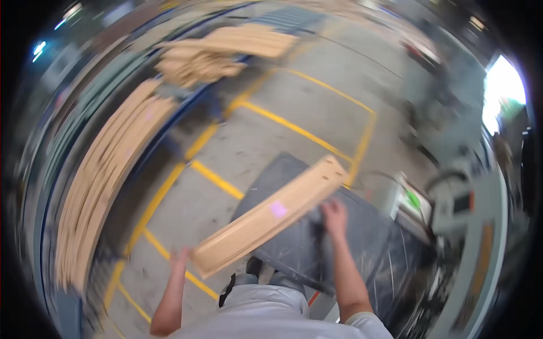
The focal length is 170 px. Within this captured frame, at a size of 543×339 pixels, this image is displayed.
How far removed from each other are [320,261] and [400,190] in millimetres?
492

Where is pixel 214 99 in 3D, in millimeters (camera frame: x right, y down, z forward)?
(-550, -733, 1571)

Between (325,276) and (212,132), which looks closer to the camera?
(325,276)

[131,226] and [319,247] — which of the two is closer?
[319,247]

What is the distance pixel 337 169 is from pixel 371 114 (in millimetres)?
1285

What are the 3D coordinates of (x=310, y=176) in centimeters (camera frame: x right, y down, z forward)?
(14.6, 1.5, 60.2)

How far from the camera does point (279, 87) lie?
5.148 ft

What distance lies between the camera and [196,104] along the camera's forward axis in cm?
144.4

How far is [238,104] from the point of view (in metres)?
1.62

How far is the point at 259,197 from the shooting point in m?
0.61

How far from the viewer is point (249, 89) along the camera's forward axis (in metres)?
1.59

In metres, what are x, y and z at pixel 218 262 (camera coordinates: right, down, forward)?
(-0.164, 0.291, 0.488)

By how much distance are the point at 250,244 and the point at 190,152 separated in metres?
1.29

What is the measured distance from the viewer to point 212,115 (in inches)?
62.22

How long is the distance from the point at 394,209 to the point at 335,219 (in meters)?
0.38

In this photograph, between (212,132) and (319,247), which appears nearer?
(319,247)

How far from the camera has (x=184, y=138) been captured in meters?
1.55

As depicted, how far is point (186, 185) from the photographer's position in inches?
54.90

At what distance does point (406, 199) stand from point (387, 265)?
1.026 feet

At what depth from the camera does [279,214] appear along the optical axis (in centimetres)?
53.5

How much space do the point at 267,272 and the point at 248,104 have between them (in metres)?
1.52
